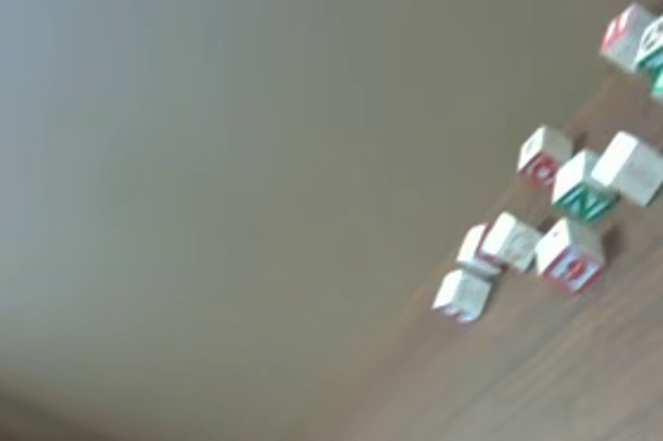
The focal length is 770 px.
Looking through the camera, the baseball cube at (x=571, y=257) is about 47 centimeters away.
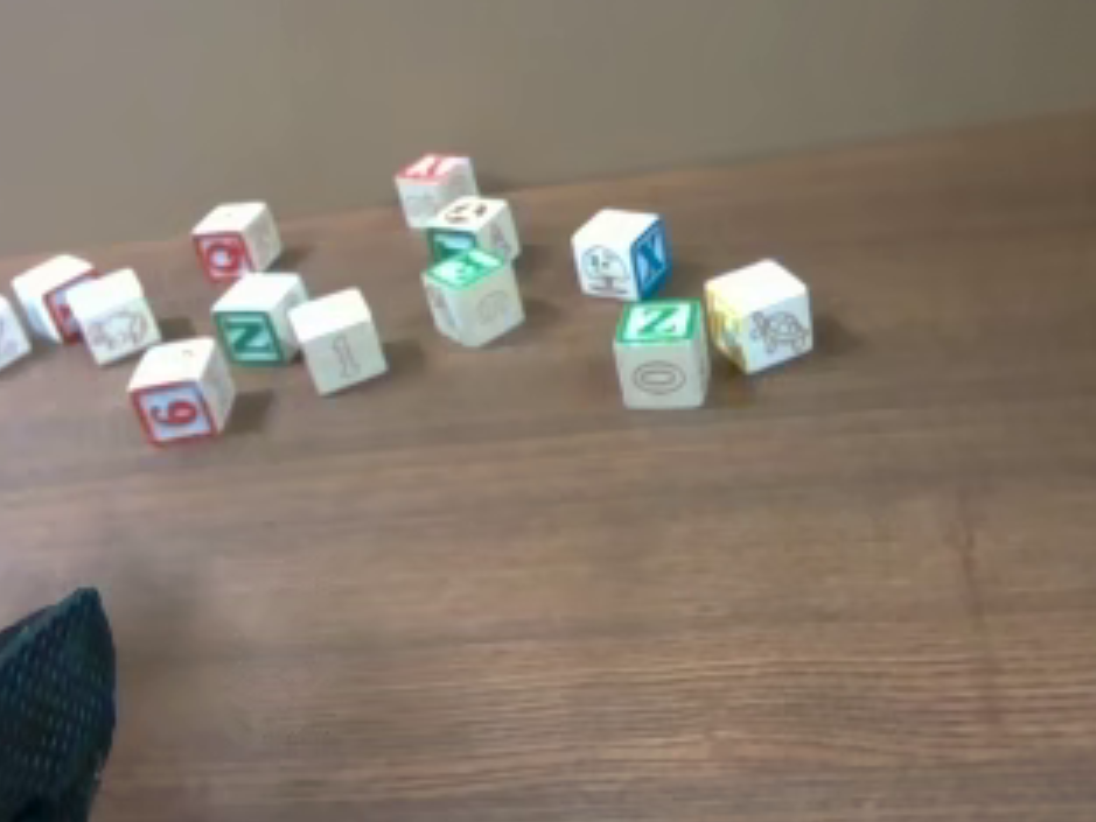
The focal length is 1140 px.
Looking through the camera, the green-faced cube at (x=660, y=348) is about 42 centimeters away.
